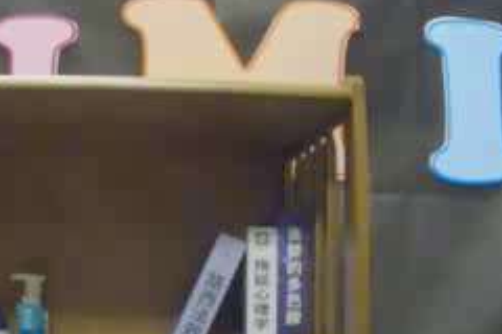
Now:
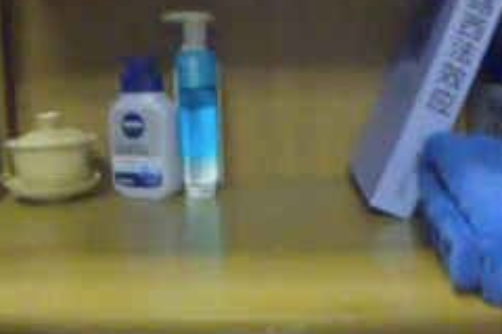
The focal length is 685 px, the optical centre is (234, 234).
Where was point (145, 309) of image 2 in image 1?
out of view
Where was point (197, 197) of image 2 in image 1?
out of view
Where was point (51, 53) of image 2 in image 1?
out of view
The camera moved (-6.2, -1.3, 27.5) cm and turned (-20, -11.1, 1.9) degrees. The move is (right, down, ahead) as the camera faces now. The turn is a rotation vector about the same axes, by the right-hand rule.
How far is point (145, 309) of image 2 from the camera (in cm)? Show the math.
Match in image 1: out of view, so can't triangulate
Depth by eye ≈ 35.6 cm
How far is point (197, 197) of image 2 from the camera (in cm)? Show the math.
Match in image 1: out of view, so can't triangulate
Depth by eye ≈ 60.7 cm
